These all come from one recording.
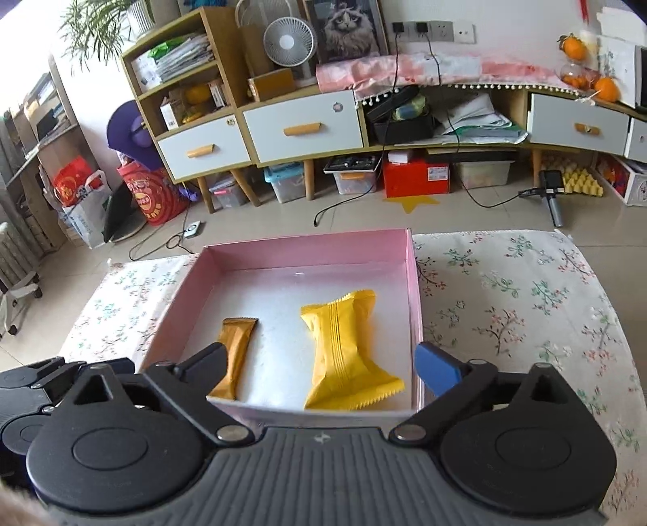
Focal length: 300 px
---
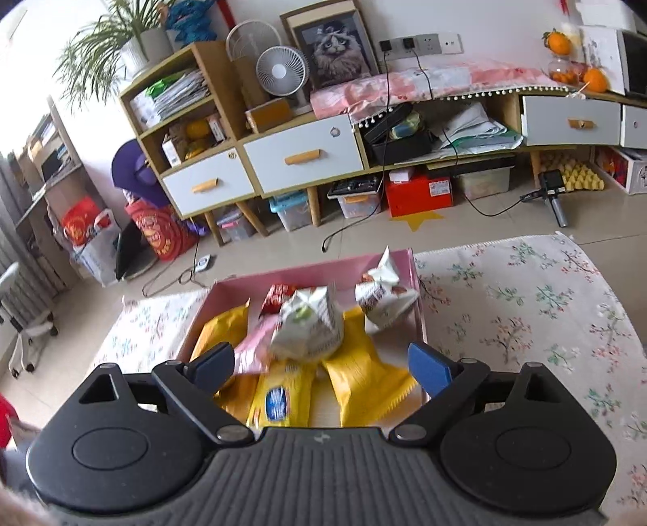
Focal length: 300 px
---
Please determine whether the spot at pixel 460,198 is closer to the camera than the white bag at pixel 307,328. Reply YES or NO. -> NO
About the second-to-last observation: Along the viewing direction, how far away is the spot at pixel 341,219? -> 100.7 centimeters
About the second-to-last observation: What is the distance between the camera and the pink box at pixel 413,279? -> 27.1 centimeters
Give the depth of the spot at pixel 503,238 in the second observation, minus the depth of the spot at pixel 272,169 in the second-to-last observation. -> -29.7 centimeters
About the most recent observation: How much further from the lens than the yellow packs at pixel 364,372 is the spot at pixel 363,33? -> 60.6 centimeters
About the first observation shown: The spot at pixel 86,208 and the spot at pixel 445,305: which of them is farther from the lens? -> The spot at pixel 86,208
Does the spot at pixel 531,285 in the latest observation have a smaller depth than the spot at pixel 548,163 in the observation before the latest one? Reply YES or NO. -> YES
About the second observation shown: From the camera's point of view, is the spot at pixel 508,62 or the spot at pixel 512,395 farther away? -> The spot at pixel 508,62
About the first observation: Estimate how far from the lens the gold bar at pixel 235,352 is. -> 28.4 centimeters
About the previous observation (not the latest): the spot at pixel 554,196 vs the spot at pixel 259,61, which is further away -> The spot at pixel 259,61
